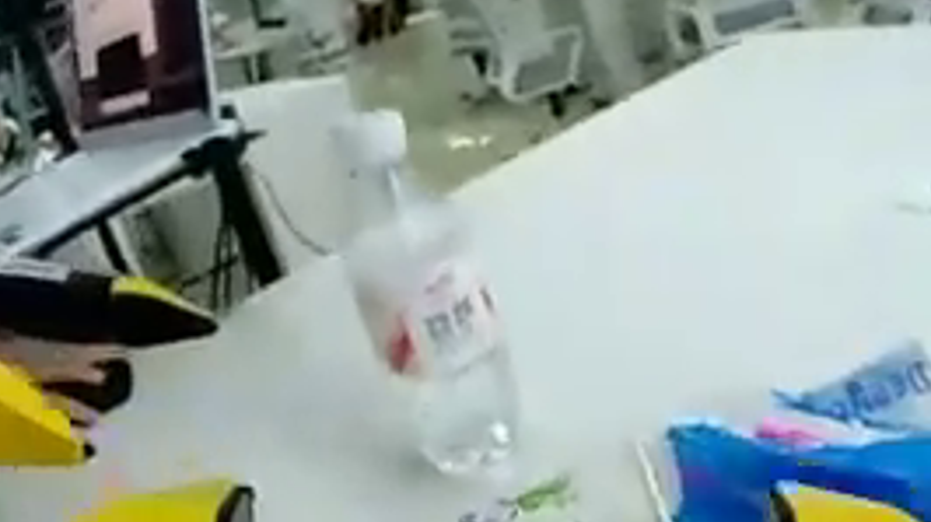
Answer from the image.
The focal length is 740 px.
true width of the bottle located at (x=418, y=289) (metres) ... 0.054
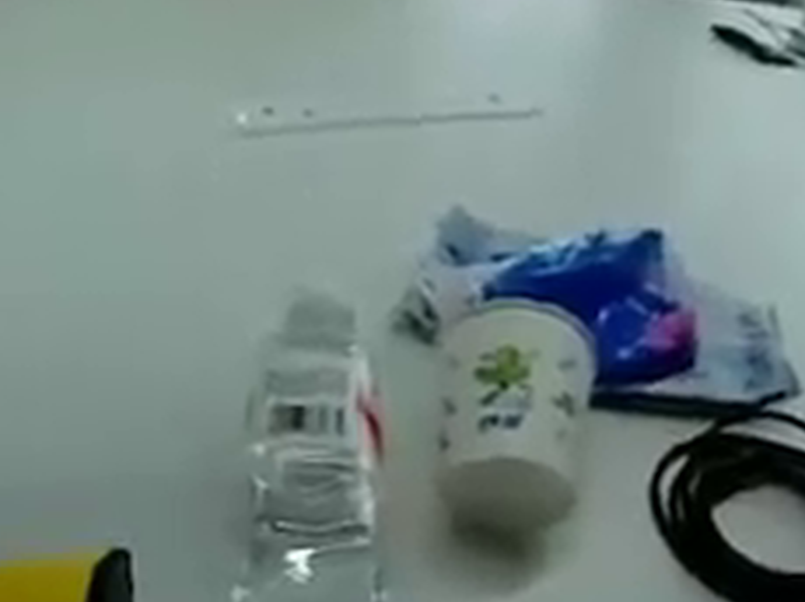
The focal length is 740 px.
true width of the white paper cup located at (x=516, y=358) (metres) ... 0.056
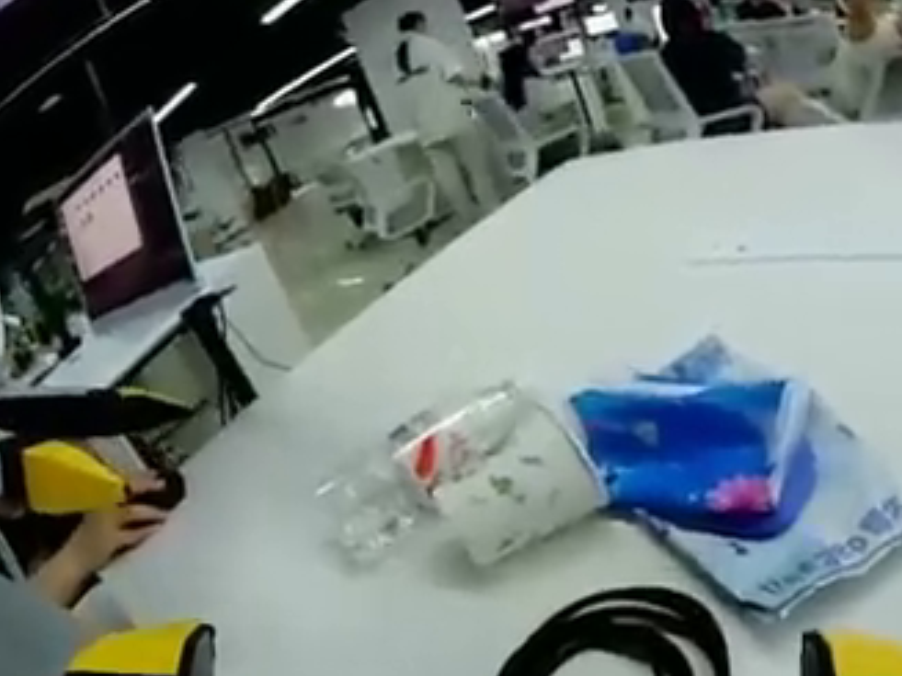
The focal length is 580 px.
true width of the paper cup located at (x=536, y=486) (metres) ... 0.053
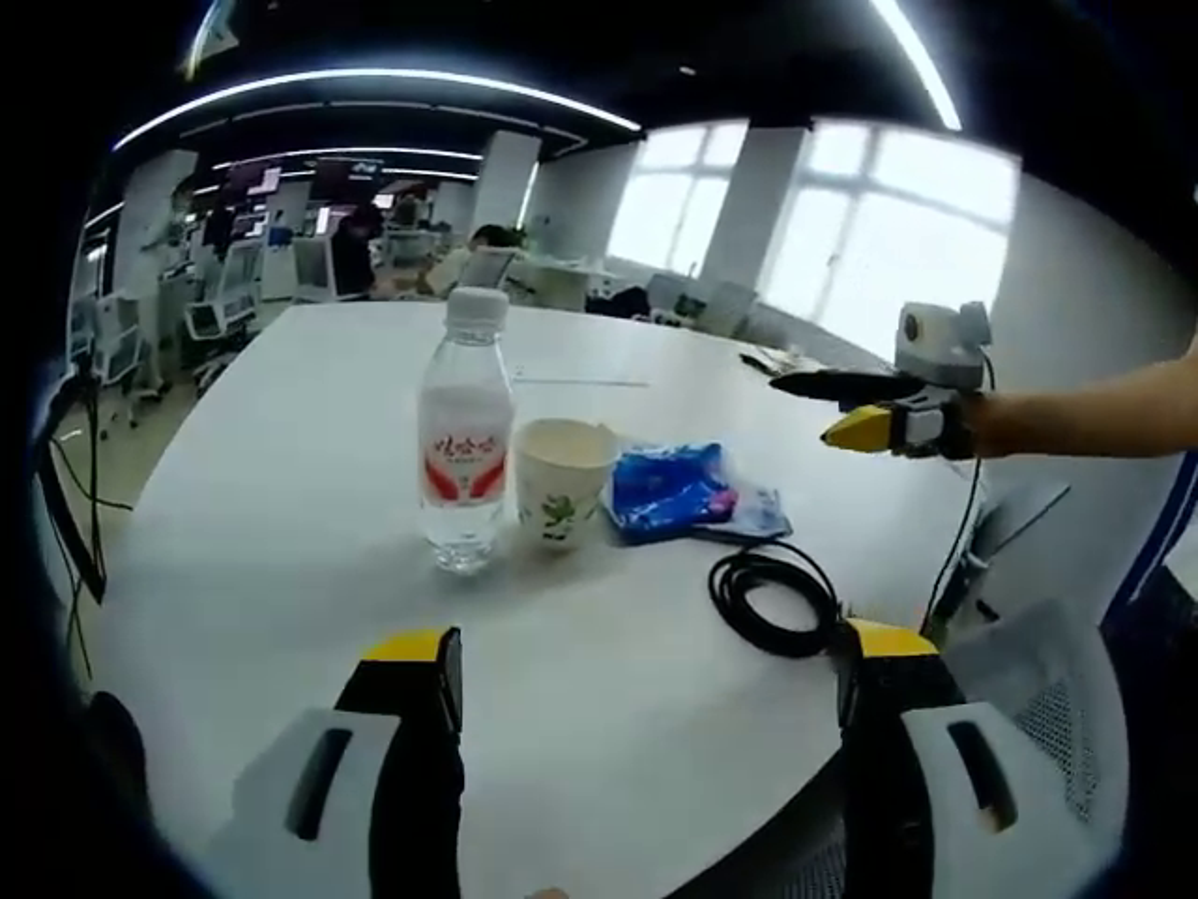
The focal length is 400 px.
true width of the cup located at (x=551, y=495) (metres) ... 0.060
